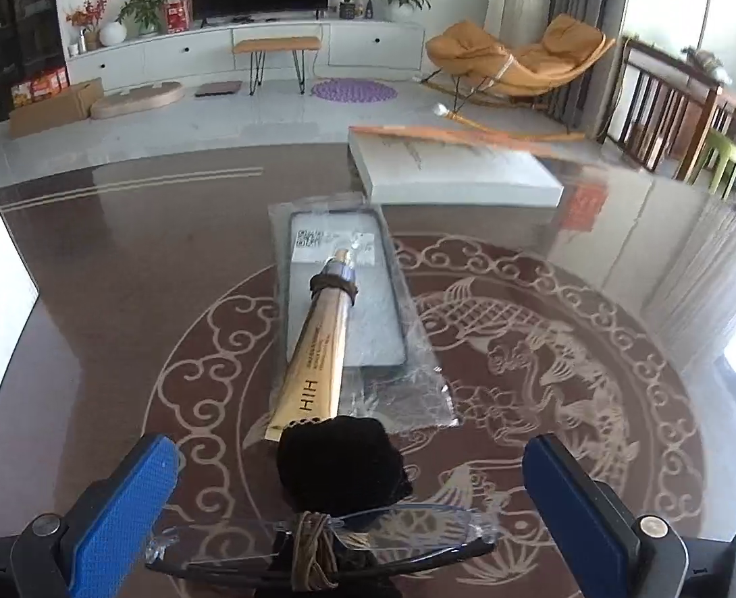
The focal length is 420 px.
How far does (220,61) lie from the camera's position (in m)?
2.27

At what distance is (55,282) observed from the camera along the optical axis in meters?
0.28

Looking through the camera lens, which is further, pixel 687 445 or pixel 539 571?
pixel 687 445

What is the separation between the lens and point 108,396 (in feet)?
0.70

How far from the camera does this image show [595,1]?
1704 millimetres

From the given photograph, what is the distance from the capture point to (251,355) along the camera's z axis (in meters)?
0.25

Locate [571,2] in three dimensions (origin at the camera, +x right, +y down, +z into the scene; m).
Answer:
(1.280, -1.837, 1.851)

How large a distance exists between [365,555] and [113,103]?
279.7cm

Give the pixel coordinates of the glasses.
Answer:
(429, 561)

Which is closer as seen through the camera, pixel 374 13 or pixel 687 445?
pixel 687 445

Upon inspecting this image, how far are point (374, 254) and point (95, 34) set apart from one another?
3104 mm

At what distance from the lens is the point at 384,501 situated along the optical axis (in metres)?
0.16

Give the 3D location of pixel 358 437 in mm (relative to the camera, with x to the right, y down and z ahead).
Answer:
(-4, 58, 167)

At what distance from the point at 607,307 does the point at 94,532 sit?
0.36 metres

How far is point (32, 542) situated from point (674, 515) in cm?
30.1

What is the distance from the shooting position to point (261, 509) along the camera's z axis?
0.18 meters

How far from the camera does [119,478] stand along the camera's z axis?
0.251ft

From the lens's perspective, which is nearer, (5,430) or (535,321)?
(5,430)
